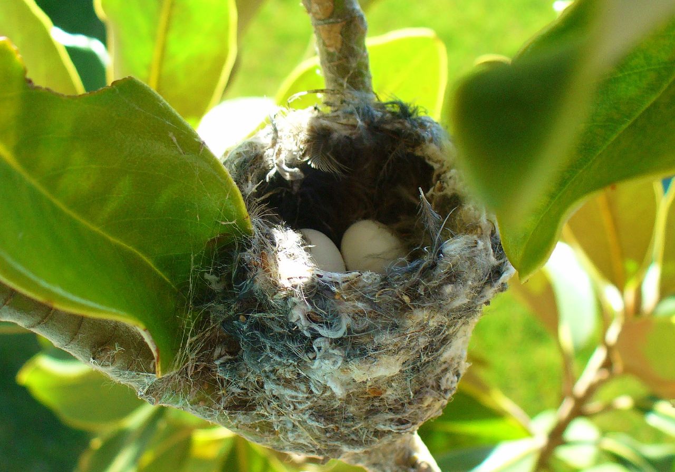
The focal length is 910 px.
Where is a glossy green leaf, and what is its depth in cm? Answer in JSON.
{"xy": [388, 70], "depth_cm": 13.7}
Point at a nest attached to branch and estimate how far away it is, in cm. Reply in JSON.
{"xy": [347, 319], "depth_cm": 11.1}
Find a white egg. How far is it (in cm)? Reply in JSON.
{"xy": [370, 247], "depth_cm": 13.7}
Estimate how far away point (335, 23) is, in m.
0.110
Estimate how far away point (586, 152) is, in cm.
8.7
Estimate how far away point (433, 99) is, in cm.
13.9
